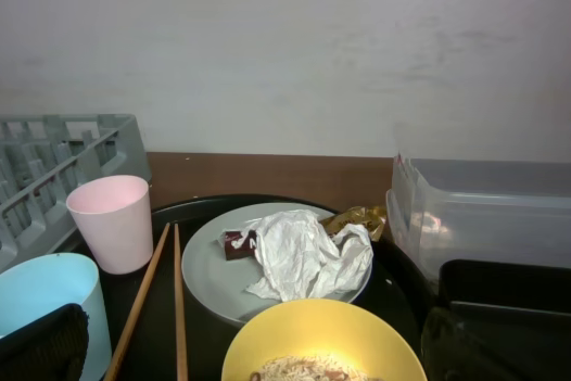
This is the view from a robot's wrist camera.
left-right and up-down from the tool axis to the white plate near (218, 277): 3.6 cm left / 15.2 cm down
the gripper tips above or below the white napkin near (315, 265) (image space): below
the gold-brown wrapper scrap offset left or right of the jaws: 13.2 cm right
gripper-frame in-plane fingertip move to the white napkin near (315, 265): 5.5 cm right / 11.9 cm down
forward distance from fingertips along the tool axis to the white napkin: 19.0 cm
